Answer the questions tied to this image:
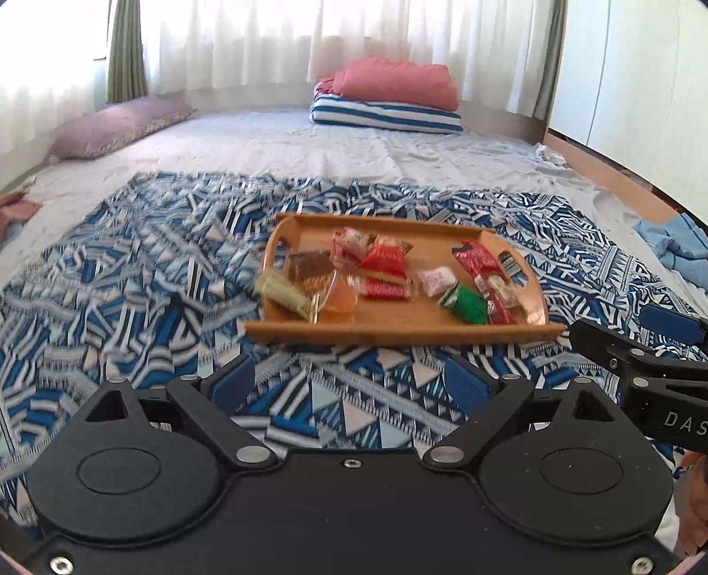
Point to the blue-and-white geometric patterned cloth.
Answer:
[146, 274]

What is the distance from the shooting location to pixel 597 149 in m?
1.063

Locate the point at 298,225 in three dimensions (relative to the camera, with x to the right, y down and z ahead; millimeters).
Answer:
(-83, -84, 511)

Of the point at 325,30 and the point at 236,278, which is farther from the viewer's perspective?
the point at 325,30

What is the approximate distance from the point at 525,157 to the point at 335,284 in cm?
123.8

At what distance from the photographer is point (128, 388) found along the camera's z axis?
77 millimetres

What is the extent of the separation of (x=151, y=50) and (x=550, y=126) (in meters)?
2.168

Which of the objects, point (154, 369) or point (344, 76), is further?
point (344, 76)

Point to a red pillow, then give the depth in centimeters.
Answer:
[393, 84], 121.4 centimeters

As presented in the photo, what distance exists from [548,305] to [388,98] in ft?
3.777

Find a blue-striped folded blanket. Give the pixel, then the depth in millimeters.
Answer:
(385,115), 1218 millimeters

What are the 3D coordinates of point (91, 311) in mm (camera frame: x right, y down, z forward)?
(-324, 40, 316)

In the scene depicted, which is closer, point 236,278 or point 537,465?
point 537,465

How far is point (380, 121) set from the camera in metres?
1.227

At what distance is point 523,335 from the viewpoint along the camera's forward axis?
1.164ft

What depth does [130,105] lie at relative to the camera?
1.122m

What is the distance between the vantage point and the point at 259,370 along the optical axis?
0.301 m

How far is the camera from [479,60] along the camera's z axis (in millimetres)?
1377

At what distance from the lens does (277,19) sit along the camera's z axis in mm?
1227

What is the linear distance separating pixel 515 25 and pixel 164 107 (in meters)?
1.878
